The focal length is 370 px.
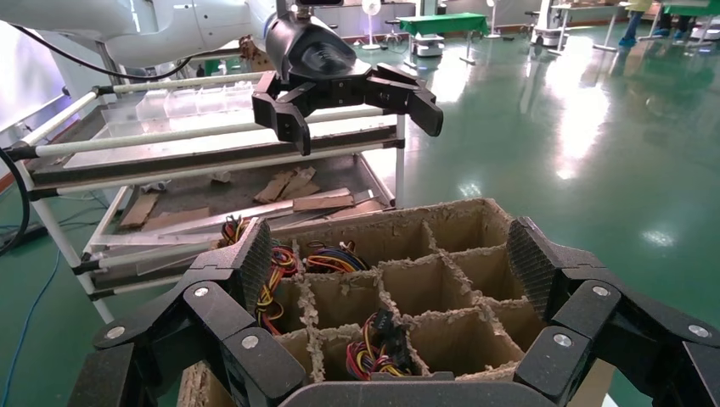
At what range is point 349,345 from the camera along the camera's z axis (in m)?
0.377

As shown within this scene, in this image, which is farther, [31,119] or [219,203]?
[31,119]

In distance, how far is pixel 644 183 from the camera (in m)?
2.586

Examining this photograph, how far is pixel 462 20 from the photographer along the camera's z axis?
5.386 metres

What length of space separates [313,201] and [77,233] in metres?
1.741

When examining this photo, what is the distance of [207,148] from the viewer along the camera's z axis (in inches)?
43.68

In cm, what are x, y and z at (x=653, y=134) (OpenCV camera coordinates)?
(257.7, -65.2, 325.3)

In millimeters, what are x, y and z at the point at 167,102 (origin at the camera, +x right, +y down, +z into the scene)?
(-745, -404, 1406)

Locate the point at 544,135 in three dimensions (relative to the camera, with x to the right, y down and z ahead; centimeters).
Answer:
(164.1, -65.5, 332.6)

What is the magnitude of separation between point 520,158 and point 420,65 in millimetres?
3223

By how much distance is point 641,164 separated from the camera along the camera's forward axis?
281.8 cm

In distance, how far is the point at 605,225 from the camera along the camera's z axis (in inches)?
87.21

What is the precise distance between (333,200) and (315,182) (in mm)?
210

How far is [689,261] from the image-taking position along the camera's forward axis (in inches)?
75.84

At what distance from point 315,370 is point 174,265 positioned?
3.634 ft

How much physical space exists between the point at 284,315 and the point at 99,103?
1.572 m

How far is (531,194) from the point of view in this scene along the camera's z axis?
8.328ft

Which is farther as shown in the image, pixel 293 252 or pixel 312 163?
pixel 312 163

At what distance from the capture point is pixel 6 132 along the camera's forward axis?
3.064 metres

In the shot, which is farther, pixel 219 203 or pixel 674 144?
pixel 674 144

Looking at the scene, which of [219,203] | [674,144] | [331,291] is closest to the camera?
[331,291]

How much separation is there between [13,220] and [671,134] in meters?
5.192

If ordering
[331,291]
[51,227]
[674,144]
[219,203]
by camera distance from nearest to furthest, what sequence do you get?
[331,291] < [51,227] < [219,203] < [674,144]
